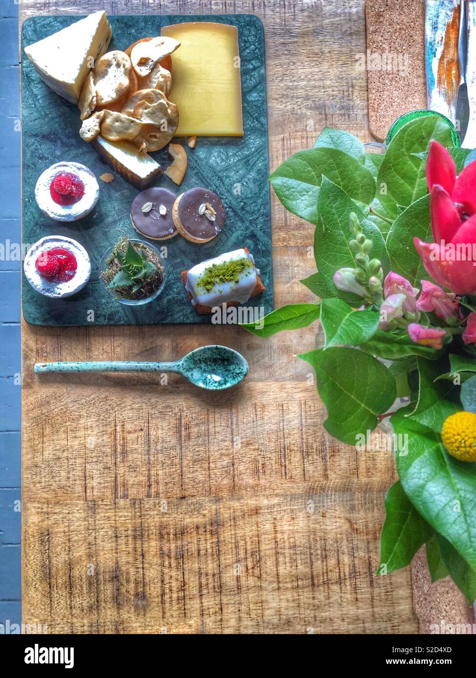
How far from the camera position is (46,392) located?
0.88m

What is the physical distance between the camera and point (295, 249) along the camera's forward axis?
0.90 meters

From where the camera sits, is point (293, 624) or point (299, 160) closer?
point (299, 160)

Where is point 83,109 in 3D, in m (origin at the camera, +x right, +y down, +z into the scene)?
(-0.25, -0.37, 0.88)

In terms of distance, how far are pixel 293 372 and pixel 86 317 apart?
34cm

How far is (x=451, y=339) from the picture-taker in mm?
460

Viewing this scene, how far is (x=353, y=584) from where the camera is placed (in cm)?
85

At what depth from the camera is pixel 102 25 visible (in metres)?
0.86

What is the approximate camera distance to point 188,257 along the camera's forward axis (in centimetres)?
90

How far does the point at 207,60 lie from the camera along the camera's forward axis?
90 centimetres

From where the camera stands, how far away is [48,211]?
0.87m

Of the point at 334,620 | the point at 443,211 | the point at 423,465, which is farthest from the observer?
the point at 334,620

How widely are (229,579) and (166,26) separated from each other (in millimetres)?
893

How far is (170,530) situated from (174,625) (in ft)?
0.47

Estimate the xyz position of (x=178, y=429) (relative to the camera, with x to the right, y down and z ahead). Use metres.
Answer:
(-0.10, 0.15, 0.88)

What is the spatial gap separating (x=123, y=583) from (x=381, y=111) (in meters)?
0.86

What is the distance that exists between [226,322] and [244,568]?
39cm

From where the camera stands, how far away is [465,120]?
0.87 metres

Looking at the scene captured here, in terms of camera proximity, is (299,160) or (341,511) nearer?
(299,160)

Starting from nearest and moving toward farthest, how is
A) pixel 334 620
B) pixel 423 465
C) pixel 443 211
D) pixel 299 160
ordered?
pixel 443 211 < pixel 423 465 < pixel 299 160 < pixel 334 620

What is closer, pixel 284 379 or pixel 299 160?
pixel 299 160

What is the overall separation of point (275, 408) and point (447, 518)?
0.48 meters

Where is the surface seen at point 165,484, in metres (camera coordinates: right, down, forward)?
(-0.11, 0.23, 0.87)
